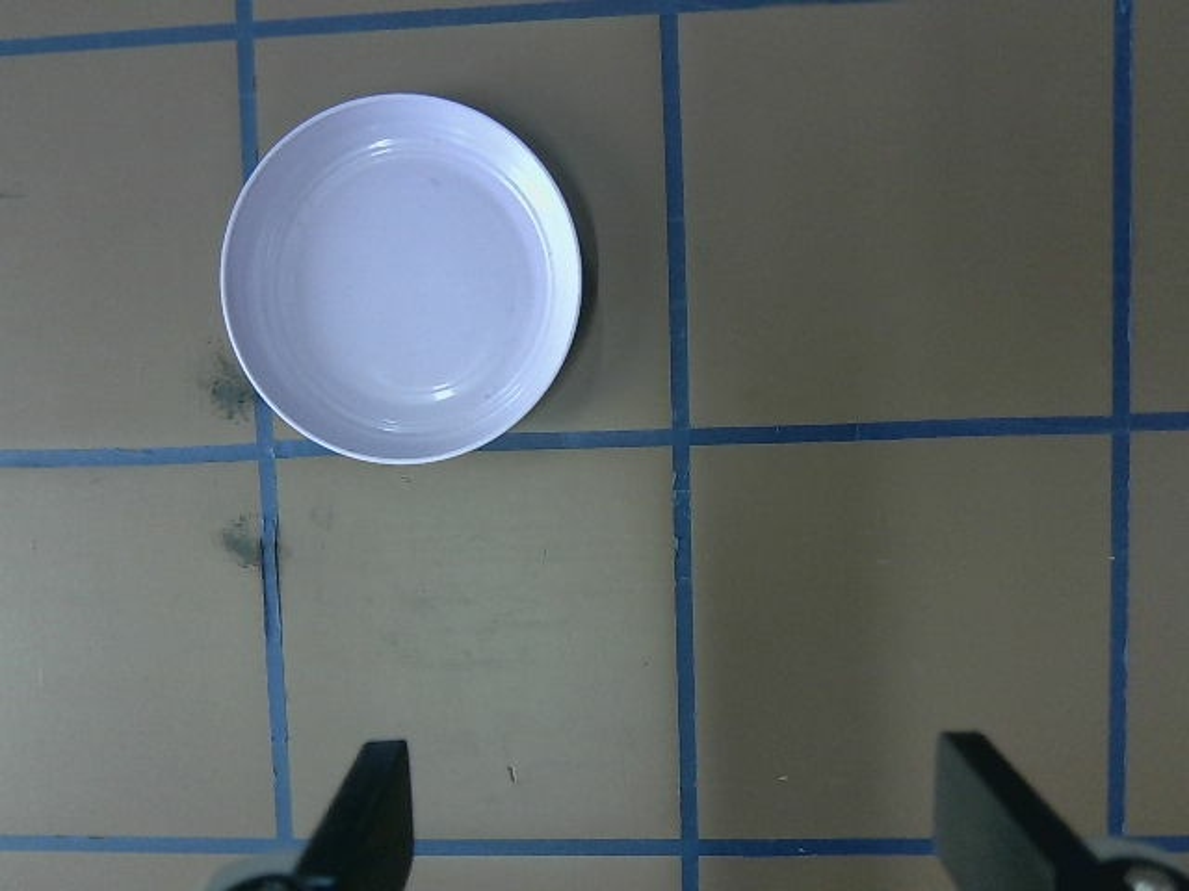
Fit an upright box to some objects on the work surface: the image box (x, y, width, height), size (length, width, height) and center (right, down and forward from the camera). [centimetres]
1. white plate: [221, 95, 360, 369], [19.2, 19.2, 2.3], [-10.5, -9.0, 47.8] cm

